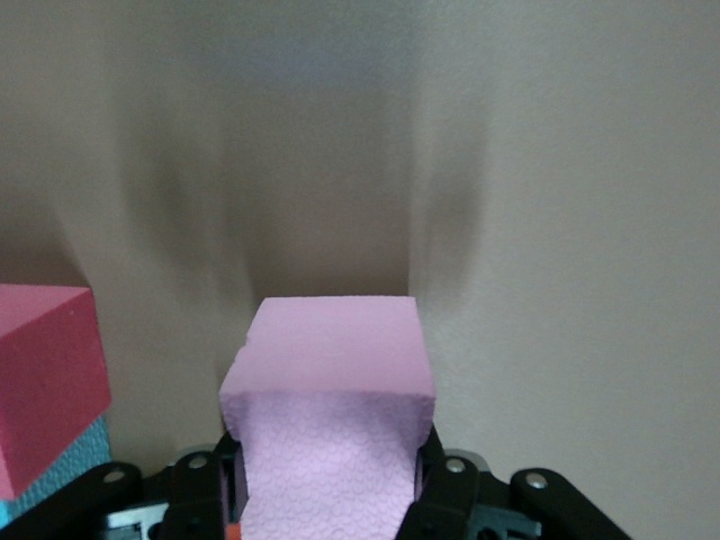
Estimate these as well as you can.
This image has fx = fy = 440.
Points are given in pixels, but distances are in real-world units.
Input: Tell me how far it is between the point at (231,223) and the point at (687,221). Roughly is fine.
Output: 187 millimeters.
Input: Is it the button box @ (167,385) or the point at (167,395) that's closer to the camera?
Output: I can't tell, because I don't see any button box.
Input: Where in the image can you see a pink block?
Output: (332,422)
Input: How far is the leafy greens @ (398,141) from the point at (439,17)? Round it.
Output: I can't see the leafy greens here.
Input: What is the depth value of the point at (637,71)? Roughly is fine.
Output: 159 millimeters.
